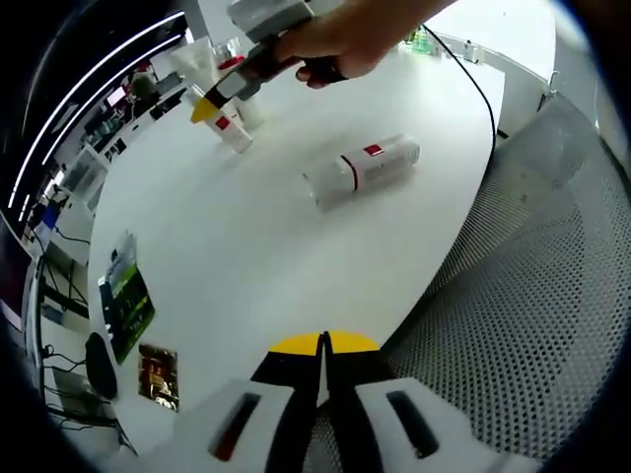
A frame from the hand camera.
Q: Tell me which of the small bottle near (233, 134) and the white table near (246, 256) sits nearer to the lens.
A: the white table
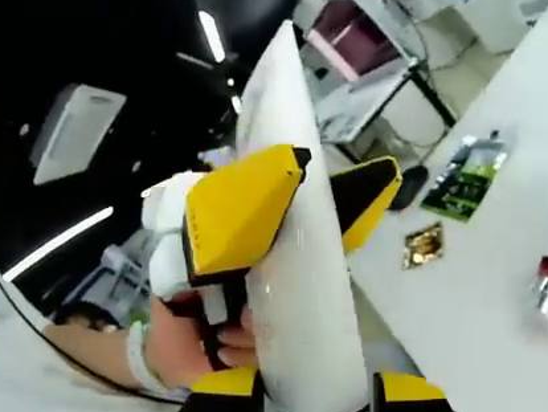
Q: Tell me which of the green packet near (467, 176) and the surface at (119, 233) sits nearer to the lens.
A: the green packet near (467, 176)
